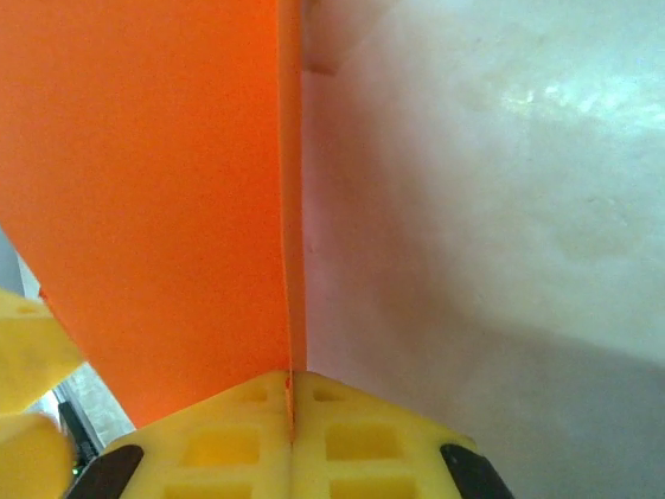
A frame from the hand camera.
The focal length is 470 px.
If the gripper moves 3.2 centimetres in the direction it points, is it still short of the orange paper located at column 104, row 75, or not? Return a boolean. True
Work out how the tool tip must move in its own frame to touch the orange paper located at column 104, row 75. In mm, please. 44 millimetres to the left, then 55 millimetres up, then 48 millimetres forward
